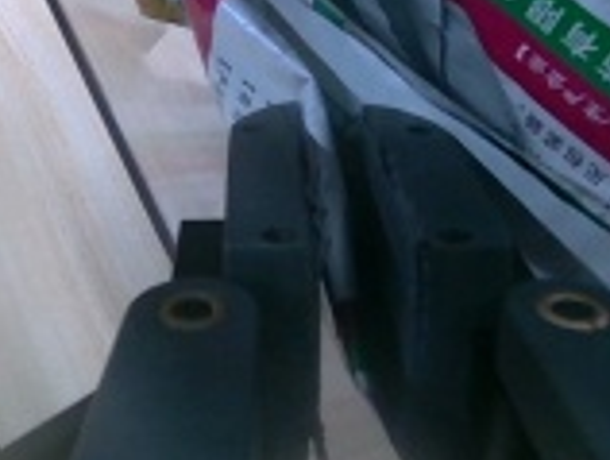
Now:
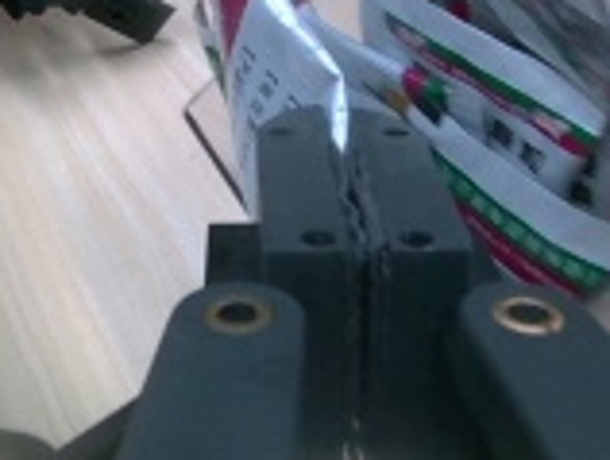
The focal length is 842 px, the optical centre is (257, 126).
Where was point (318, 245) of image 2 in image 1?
on the gripper
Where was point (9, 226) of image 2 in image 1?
out of view
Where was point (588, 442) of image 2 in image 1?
on the gripper
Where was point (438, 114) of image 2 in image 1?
out of view
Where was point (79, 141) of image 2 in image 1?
out of view
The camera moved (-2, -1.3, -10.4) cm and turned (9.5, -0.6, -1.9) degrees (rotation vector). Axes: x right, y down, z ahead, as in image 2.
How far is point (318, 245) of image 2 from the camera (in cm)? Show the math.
Match in image 1: it moves with the camera, so can't triangulate
Depth by eye ≈ 8.1 cm
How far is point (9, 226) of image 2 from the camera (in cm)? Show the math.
Match in image 1: out of view, so can't triangulate
Depth by eye ≈ 34.2 cm
